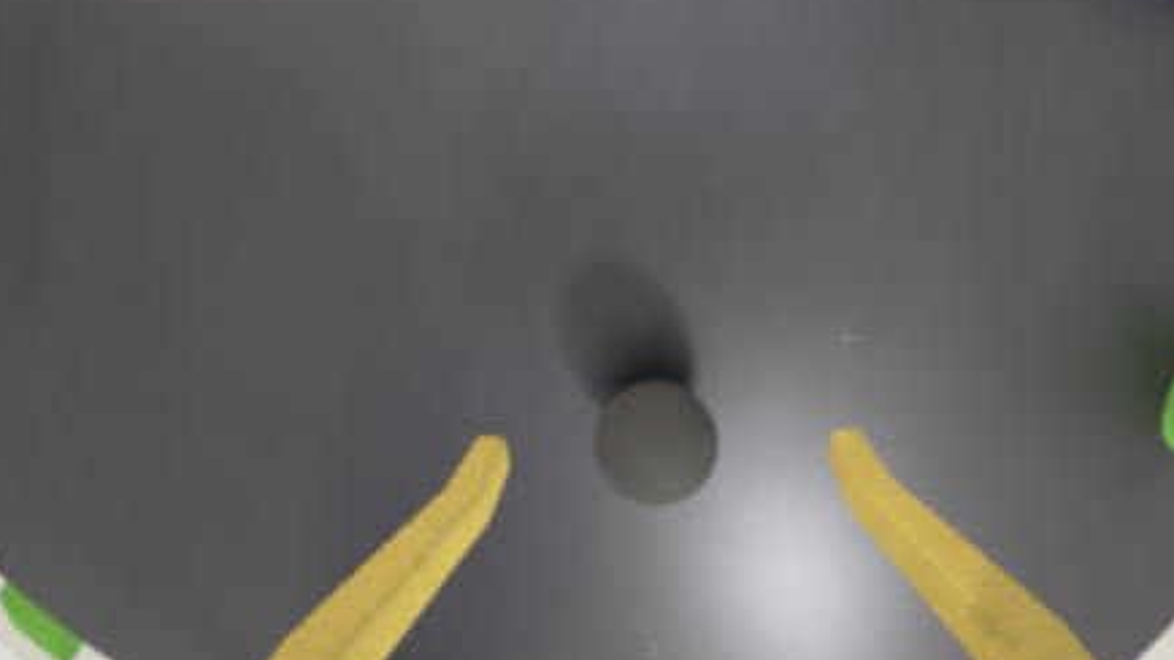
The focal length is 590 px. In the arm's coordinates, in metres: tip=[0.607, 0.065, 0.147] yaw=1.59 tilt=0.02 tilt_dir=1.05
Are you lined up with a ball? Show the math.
Ball: at (655, 444)
Spot straight below the gripper: (662, 339)
Gap right in the image ≈ -0.003 m
Gap up in the image ≈ -0.016 m
Image right, in the arm's axes = (cos(yaw), sin(yaw)) = (cos(1.59), sin(1.59)) = (-0.019, 1.000)
Image up, in the arm's axes = (-sin(yaw), cos(yaw)) = (-1.000, -0.019)
Move = gap right × image right + gap up × image up = -0.003 × (-0.019, 1.000) + (-0.016) × (-1.000, -0.019) = (0.016, -0.003) m
New position = tip + move = (0.607, 0.065) + (0.016, -0.003) = (0.623, 0.062) m
Length of the move = √(0.016² + (-0.003)²) = 0.016 m
Lined up (within 0.02 m)? 0.016 < 0.02, so yes
